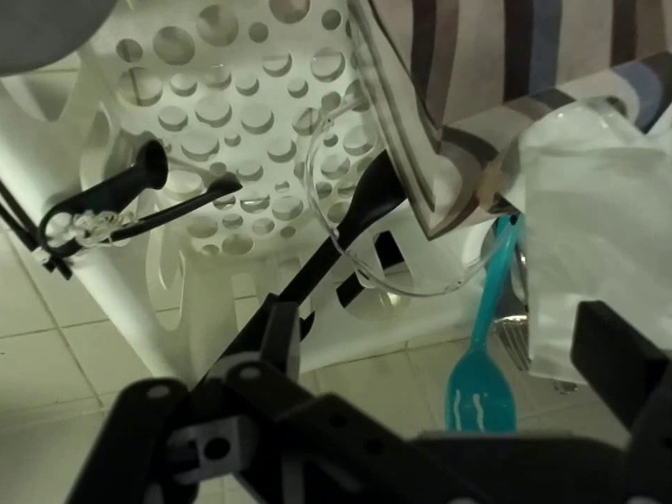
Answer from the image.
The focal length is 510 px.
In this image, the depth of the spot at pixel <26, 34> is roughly 173 millimeters.
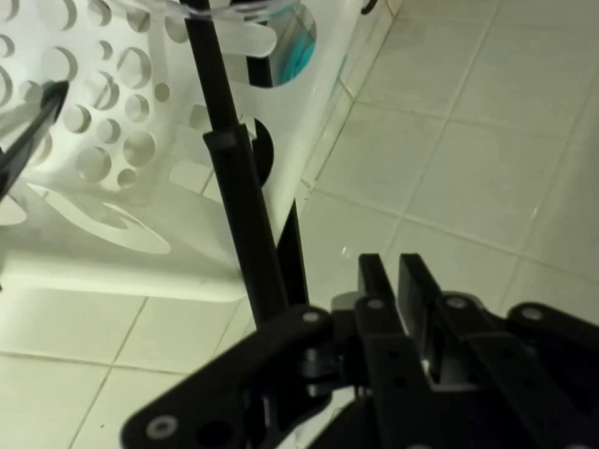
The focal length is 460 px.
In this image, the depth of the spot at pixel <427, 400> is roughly 83 millimeters.
